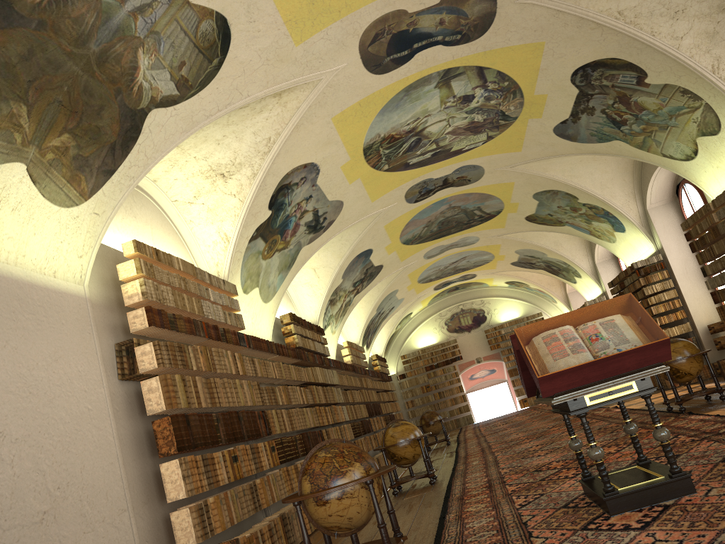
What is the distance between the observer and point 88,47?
6.92 m

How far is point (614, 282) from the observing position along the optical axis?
70.5ft

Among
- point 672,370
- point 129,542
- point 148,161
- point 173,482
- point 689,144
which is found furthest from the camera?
point 689,144

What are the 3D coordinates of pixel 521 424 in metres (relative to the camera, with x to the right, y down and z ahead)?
(5.54, 4.88, 21.88)

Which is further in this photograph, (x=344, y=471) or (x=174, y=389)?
(x=174, y=389)

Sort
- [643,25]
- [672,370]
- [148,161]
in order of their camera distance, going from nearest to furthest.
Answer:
1. [148,161]
2. [643,25]
3. [672,370]

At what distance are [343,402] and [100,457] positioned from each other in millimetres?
12645

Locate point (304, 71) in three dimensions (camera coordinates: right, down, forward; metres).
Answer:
(-0.95, -3.47, 10.26)

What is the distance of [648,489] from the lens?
5.82 meters

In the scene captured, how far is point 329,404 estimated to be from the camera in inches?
726

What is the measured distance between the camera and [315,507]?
6.39m

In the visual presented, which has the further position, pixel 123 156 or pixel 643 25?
pixel 643 25

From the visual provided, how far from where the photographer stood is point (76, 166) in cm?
760

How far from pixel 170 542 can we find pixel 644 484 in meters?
5.93

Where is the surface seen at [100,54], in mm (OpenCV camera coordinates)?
(-2970, -2607, 7108)

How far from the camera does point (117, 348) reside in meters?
8.52

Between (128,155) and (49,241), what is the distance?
1.67 metres

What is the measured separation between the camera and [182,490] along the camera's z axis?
7.91m

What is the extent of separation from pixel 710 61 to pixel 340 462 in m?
10.1

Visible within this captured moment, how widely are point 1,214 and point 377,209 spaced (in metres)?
12.2

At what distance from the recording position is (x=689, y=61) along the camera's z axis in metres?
11.4

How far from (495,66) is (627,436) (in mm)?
7367

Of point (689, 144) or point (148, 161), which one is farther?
point (689, 144)
